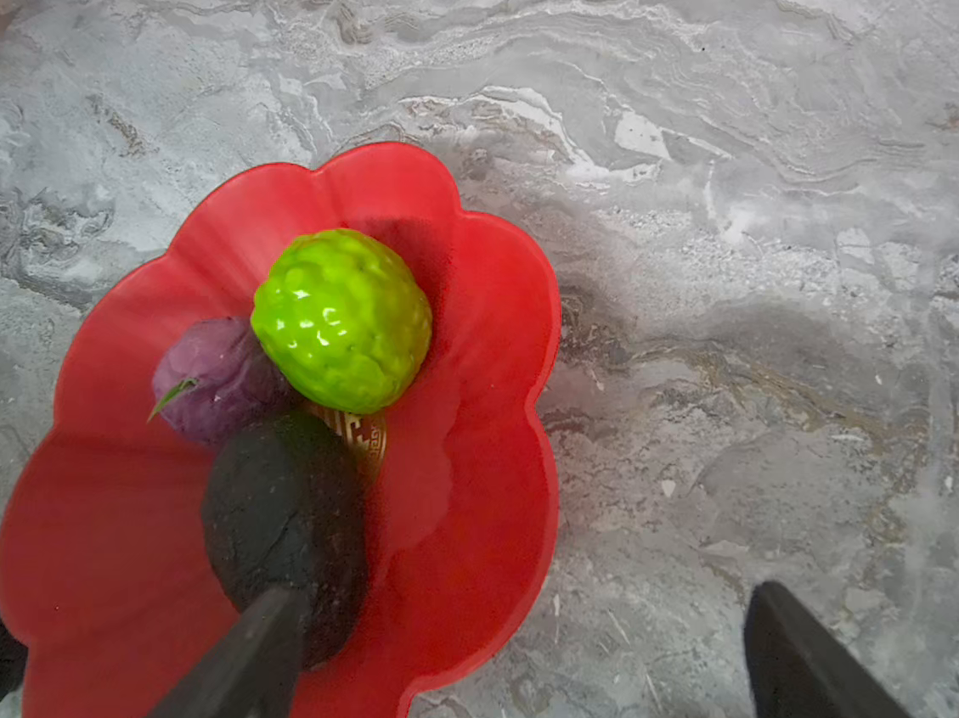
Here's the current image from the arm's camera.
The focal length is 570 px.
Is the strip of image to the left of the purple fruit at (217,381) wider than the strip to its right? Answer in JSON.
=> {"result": "no"}
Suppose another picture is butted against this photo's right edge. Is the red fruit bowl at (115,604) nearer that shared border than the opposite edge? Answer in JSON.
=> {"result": "no"}
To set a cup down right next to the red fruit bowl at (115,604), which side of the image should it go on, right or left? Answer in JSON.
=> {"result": "left"}
